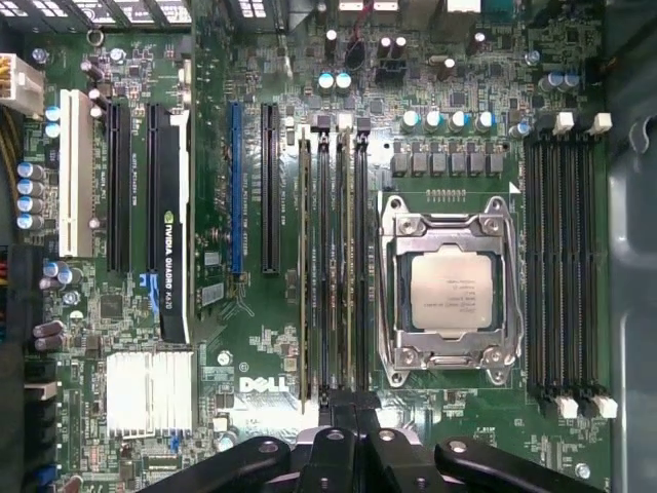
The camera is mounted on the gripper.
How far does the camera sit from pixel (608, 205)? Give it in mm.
225 mm or so.
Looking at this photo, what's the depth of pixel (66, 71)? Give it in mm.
It's 220 mm away.
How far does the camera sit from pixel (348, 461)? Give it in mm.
100 mm, roughly.
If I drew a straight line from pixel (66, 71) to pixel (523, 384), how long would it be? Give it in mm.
About 303 mm.
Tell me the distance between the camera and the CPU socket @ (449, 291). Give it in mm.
Roughly 214 mm.
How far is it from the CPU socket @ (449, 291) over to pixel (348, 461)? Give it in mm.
roughly 133 mm
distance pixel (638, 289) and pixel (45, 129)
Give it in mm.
Straight line: 319 mm.
